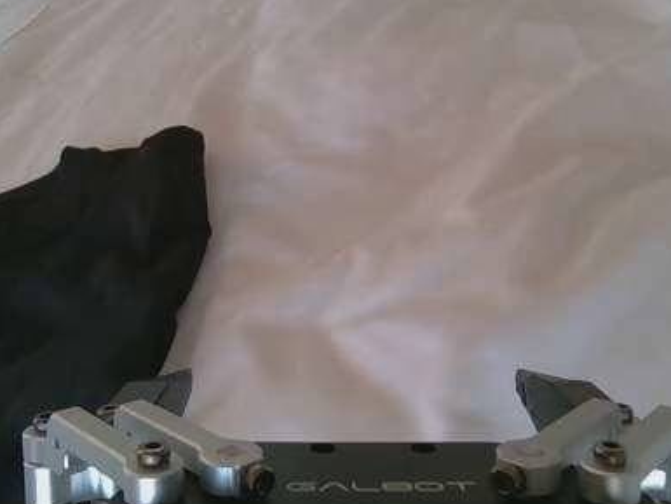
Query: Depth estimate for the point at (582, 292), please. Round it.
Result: 0.28m.
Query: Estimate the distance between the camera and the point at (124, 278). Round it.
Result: 0.37m.
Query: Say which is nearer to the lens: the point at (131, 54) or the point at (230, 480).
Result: The point at (230, 480).
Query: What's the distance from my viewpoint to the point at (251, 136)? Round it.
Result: 0.50m.
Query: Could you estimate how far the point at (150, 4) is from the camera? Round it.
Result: 0.84m.
